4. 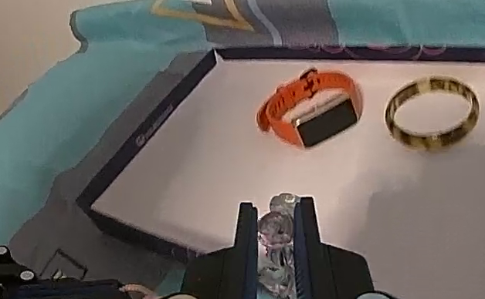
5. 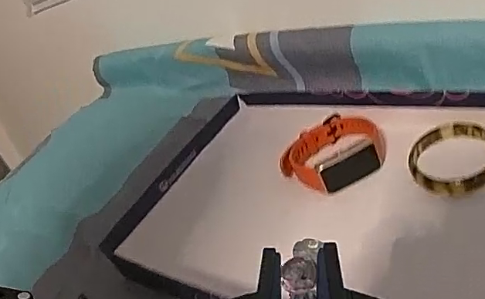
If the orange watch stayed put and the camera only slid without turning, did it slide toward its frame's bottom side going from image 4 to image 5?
no
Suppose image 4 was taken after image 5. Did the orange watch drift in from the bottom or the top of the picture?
the bottom
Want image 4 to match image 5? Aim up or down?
up
